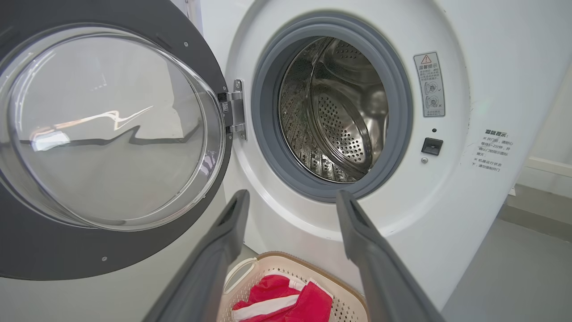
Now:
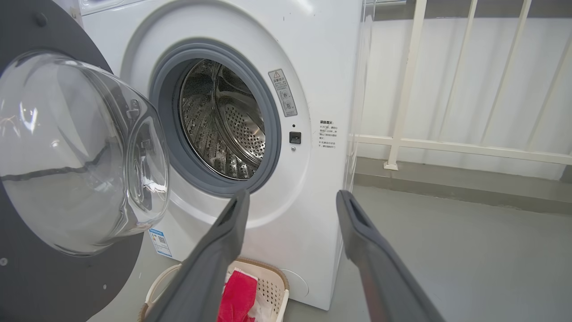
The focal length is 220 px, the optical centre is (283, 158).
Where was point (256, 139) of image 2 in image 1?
[347, 135]
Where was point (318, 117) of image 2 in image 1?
[484, 125]
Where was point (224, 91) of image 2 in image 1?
[321, 78]
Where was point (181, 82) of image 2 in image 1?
[288, 64]
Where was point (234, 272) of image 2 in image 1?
[309, 282]
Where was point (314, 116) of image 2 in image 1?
[477, 122]
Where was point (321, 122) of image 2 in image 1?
[486, 132]
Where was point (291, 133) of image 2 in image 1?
[427, 140]
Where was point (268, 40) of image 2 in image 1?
[427, 13]
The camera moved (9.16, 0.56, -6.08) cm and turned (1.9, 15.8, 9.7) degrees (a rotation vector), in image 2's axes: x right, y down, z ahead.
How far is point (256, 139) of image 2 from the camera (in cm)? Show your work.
Same point in image 1: (347, 135)
Lens distortion: small
Corrected for the turn = (347, 135) rotated by (-1.9, -15.8, -9.7) degrees = (281, 138)
Parallax in x = 281 − 256 = 25 px
Pixels from centre = 281 − 283 = -2 px
Depth = (focal length × move right − pixels from centre × move ahead) ÷ parallax = (220 × 9.16 − (-2) × (-6.08)) ÷ 25 = (2015.2 − 12.16) ÷ 25 = 2003.04 ÷ 25 = 80.1 cm
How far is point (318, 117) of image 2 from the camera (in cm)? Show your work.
Same point in image 1: (484, 125)
Lens distortion: too large to triangulate
Estimated depth ≈ 36.3 cm
